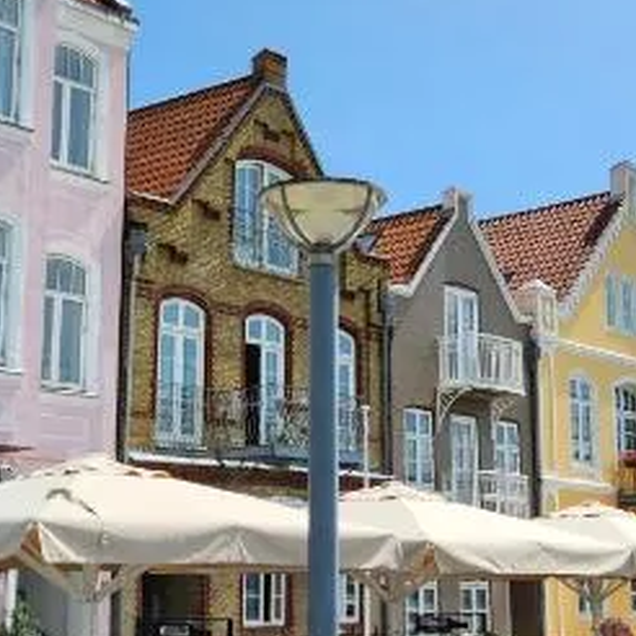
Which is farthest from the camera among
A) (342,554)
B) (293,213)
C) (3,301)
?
(3,301)

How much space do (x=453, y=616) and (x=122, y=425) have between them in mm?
9007

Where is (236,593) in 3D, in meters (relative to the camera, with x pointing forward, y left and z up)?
(22.65, 1.32, -4.46)

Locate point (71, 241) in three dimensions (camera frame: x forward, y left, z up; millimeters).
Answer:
(20160, 3608, 1117)

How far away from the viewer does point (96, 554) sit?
795cm

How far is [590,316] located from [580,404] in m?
2.23

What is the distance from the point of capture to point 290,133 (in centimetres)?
2532

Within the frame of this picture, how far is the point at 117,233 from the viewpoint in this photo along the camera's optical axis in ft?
68.8

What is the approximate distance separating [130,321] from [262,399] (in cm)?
332

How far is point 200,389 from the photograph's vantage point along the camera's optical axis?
22.5 metres

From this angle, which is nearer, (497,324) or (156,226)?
(156,226)

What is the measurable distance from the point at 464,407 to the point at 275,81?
313 inches

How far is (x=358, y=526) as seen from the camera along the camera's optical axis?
1015cm

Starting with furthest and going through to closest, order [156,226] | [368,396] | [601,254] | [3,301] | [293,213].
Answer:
[601,254] → [368,396] → [156,226] → [3,301] → [293,213]

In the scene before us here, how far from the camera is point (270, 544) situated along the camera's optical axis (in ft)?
29.5

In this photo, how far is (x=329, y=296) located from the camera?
314 inches

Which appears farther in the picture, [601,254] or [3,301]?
[601,254]

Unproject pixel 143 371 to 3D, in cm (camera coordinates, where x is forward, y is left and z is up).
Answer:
(2159, 272, -82)

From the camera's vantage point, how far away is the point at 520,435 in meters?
30.0

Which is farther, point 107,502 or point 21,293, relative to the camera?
point 21,293

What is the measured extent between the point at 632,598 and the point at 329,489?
25771mm

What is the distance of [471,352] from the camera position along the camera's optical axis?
28.3 m

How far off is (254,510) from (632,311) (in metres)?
26.3
